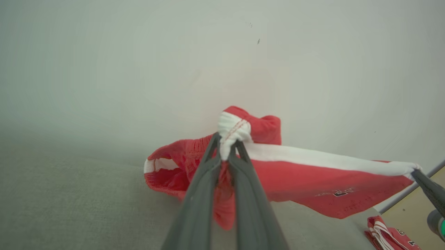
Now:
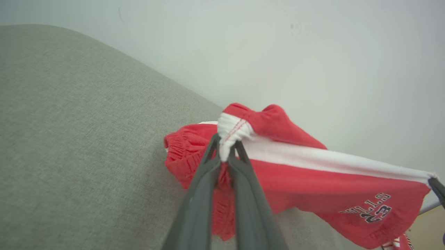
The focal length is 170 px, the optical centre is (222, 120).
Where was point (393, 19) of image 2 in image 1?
[379, 30]
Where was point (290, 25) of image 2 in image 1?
[263, 58]
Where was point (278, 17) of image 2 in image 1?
[247, 52]
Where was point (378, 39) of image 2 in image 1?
[366, 55]
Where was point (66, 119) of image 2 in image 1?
out of view
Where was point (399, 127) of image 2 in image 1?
[391, 135]
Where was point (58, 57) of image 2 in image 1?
out of view
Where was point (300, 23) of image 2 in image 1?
[275, 54]
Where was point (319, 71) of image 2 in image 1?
[305, 103]
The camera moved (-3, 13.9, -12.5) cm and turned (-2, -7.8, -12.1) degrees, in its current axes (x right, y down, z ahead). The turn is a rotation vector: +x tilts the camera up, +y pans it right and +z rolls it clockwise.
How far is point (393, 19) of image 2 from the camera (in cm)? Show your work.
In image 1: (379, 30)
Lens distortion: too large to triangulate
Depth by eye: about 41.8 cm
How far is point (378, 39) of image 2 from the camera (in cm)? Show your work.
In image 1: (366, 55)
Lens distortion: too large to triangulate
Depth by eye: about 44.6 cm
